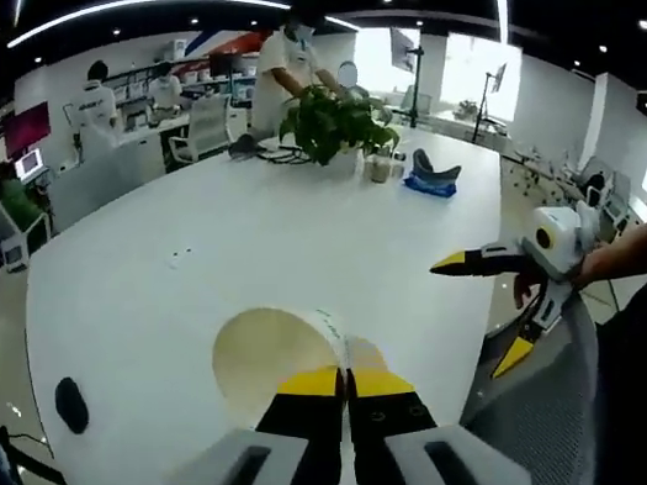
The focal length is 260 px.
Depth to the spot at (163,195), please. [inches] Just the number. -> 30.9
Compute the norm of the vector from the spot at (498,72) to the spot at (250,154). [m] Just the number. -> 2.747
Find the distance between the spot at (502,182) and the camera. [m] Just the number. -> 3.234
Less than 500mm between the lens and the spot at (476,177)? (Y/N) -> N
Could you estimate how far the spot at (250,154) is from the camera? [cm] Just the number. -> 106.5
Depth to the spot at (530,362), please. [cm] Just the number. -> 26.0
